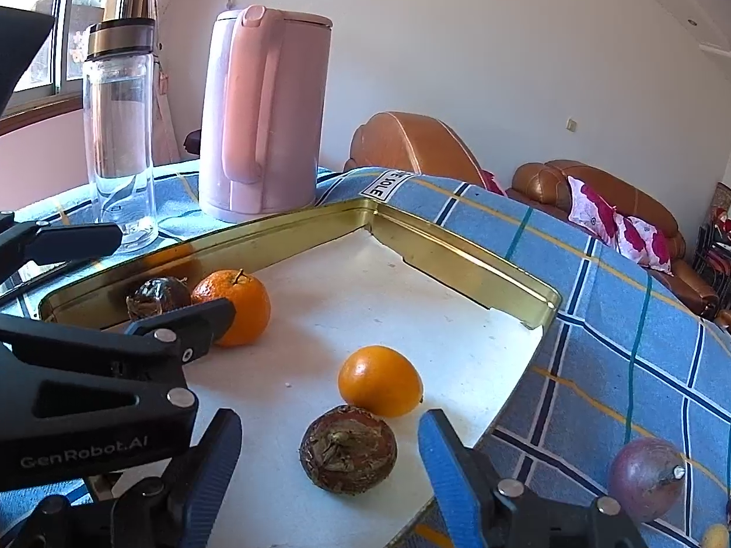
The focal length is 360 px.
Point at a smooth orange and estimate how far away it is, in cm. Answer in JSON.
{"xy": [380, 380], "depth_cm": 15.8}
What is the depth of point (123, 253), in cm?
28.4
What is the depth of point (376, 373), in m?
0.160
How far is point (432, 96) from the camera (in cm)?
190.9
